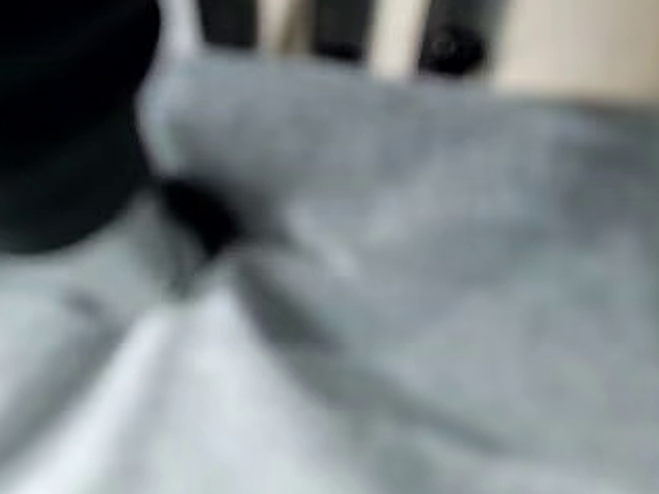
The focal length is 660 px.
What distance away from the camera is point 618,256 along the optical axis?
94 mm

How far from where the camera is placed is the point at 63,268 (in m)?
0.09

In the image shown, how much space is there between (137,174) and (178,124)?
0.047ft

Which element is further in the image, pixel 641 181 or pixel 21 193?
pixel 641 181

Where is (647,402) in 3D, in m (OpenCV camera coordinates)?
(0.042, 0.021, 0.093)

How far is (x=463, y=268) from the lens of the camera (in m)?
0.10

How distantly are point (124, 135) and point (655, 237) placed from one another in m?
0.07

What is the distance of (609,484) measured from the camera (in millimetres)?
93

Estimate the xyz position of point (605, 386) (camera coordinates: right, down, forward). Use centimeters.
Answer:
(3.7, 1.9, 9.4)

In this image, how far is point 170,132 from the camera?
90 mm

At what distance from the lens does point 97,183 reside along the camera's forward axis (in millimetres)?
74

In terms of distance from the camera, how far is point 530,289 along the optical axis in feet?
0.31

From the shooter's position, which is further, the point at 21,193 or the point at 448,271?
the point at 448,271

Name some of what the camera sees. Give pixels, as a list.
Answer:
- gathered grey fabric [350,388]

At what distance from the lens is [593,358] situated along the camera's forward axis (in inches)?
3.70

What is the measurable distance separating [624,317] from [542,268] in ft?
0.04

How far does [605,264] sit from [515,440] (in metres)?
0.03
